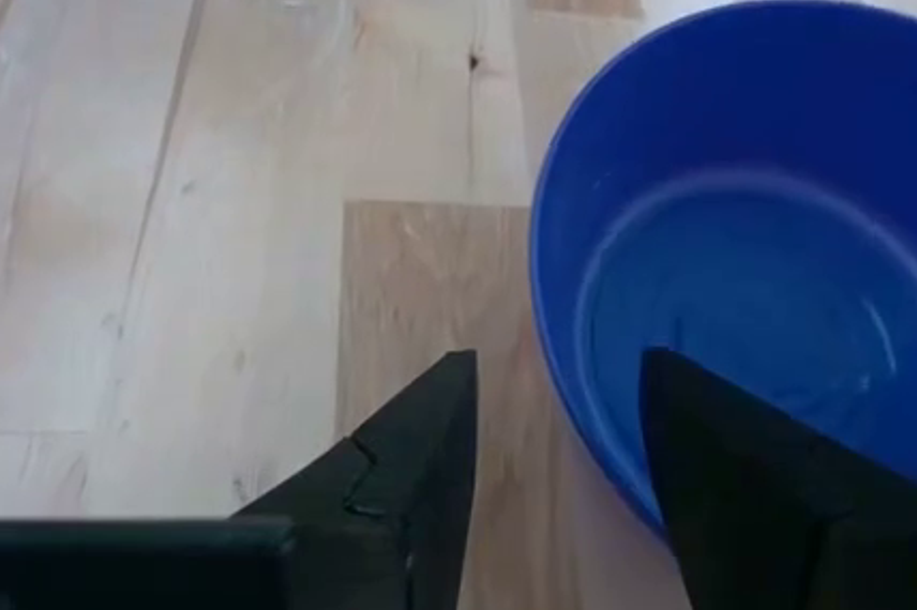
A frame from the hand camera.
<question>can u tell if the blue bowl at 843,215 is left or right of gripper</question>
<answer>right</answer>
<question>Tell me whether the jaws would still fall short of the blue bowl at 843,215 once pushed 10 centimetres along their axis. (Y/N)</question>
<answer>N</answer>
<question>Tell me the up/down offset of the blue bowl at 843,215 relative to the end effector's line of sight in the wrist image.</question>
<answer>up by 0.7 centimetres</answer>
